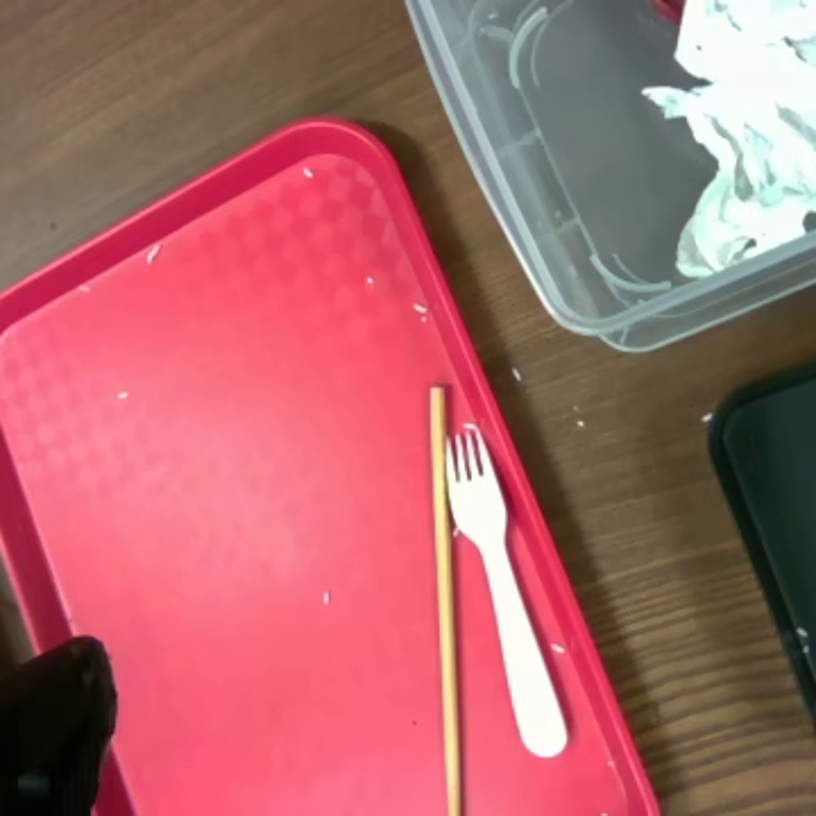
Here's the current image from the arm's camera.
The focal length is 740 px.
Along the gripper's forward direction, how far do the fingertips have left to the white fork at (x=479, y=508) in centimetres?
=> 22.8 centimeters
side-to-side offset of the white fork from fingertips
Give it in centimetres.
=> right 0.6 centimeters
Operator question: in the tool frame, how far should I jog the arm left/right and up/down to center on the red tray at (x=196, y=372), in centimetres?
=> left 14.8 centimeters; down 7.8 centimeters
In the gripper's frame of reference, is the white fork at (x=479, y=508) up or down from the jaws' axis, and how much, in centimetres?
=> down 12.0 centimeters
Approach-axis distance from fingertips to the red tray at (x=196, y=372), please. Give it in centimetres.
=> 29.9 centimeters
